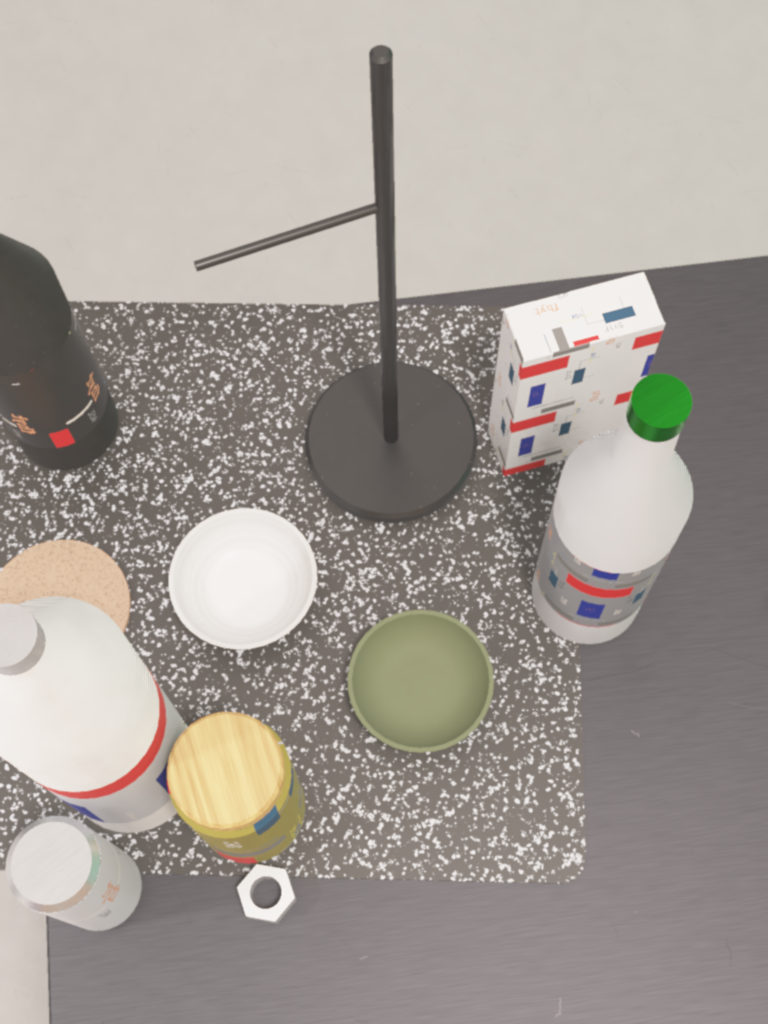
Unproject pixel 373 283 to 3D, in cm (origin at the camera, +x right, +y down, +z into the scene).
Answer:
(-1.6, -33.8, 198.6)

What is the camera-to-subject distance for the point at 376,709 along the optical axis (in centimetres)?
90.5

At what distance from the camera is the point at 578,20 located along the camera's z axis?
2.159 m

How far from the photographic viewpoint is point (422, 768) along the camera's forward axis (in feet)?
2.947

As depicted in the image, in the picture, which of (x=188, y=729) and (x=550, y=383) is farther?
(x=550, y=383)

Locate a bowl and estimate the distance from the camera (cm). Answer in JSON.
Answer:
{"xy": [420, 681], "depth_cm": 91.6}

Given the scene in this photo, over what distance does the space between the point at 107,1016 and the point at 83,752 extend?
265 mm

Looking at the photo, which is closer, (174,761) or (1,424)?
(174,761)

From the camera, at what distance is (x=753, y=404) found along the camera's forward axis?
3.266ft

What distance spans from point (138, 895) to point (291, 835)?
106mm

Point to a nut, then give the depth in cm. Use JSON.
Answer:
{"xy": [253, 881], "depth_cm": 85.6}

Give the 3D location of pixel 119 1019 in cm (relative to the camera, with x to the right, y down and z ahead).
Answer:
(-16.6, 31.9, 84.5)

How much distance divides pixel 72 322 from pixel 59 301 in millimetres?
33

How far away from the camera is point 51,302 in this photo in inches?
32.17

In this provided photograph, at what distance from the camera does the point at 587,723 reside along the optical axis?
2.985 feet

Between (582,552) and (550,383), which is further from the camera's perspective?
(550,383)

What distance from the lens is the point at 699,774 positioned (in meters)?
0.896

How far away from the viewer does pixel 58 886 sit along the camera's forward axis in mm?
743

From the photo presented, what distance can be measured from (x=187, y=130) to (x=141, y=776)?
152.7 centimetres
